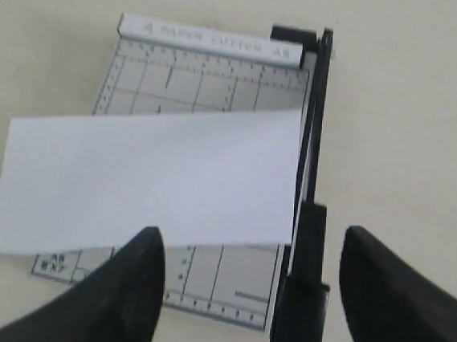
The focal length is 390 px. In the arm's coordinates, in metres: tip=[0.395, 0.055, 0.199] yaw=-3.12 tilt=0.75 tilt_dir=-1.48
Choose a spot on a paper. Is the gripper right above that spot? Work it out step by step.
Paper: at (210, 177)
Spot straight below the gripper: (263, 286)
Error right in the image ≈ -0.041 m
Error up in the image ≈ 0.079 m
Image right, in the arm's axes = (cos(yaw), sin(yaw)) = (cos(-3.12), sin(-3.12)) = (-1.000, -0.022)
Image up, in the arm's axes = (-sin(yaw), cos(yaw)) = (0.022, -1.000)
Move = error right × image right + error up × image up = -0.041 × (-1.000, -0.022) + 0.079 × (0.022, -1.000) = (0.043, -0.078) m
Goal = tip + move = (0.395, 0.055) + (0.043, -0.078) = (0.438, -0.023) m
Distance to move = √(0.043² + (-0.078)²) = 0.089 m
Lined up (within 0.02 m)? 0.089 ≥ 0.02, so no
